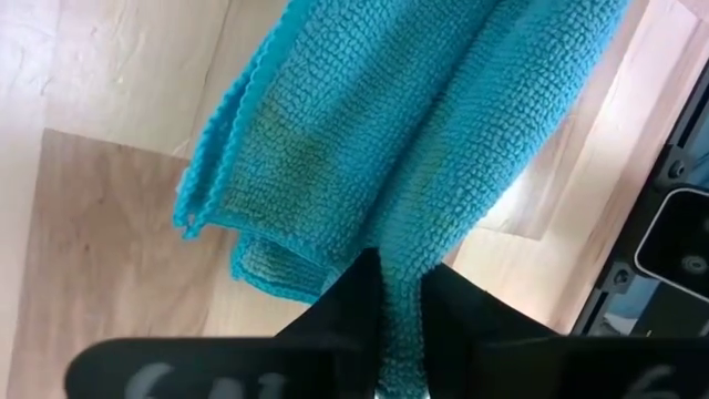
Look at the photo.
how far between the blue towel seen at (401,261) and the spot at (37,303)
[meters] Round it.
The straight-line distance between the blue towel seen at (401,261) and the spot at (37,303) is 0.10 m.

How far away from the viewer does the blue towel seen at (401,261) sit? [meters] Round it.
Measured from the camera, the blue towel seen at (401,261) is 0.09 m away.

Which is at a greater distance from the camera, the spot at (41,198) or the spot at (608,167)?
Between the spot at (608,167) and the spot at (41,198), the one that lies farther from the camera is the spot at (608,167).

